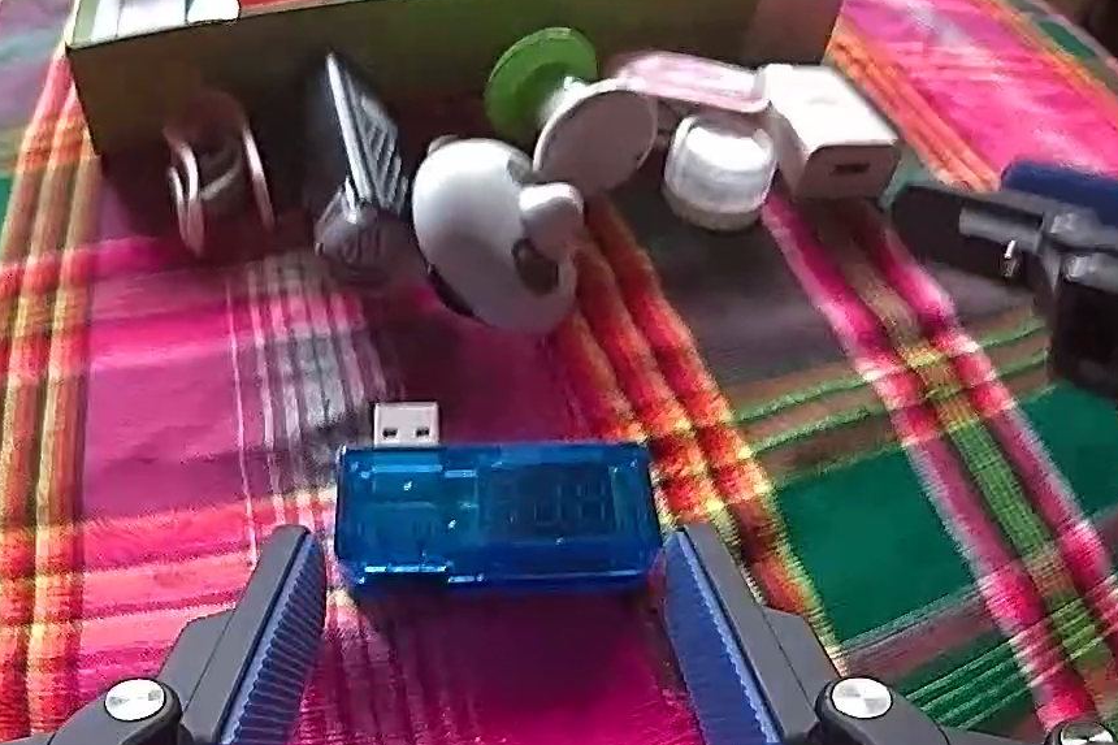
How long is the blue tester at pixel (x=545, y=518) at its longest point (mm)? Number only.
53
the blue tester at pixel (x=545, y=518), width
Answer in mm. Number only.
24
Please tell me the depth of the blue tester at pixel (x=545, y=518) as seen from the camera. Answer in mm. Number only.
127
